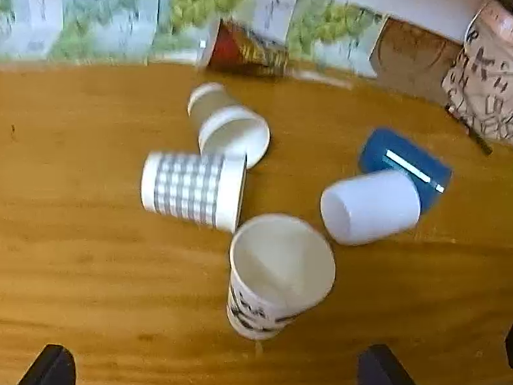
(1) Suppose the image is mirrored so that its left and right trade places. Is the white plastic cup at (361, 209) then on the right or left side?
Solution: left
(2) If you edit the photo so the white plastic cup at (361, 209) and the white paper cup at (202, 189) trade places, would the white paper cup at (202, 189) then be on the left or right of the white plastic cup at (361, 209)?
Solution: right
